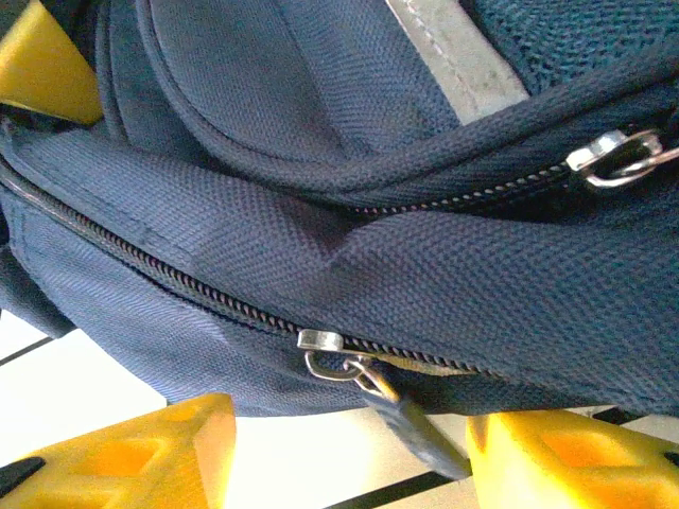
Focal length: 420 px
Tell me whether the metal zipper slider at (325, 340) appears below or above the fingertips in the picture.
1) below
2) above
2) above
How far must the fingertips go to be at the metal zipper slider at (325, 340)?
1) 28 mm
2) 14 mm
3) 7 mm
1) 28 mm
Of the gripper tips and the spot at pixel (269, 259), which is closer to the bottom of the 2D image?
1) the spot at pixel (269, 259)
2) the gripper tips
2) the gripper tips
